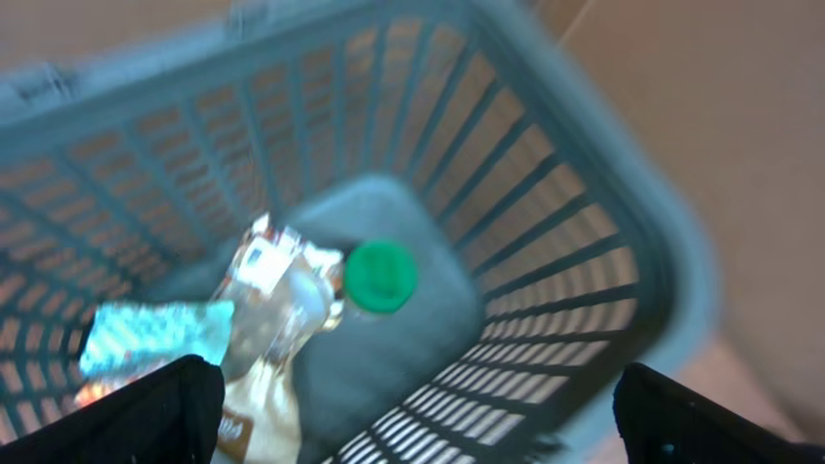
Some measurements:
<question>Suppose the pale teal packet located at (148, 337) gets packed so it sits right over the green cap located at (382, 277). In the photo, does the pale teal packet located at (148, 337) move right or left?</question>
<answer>Right</answer>
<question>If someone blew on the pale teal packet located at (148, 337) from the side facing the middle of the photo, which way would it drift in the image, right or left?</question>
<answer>Left</answer>
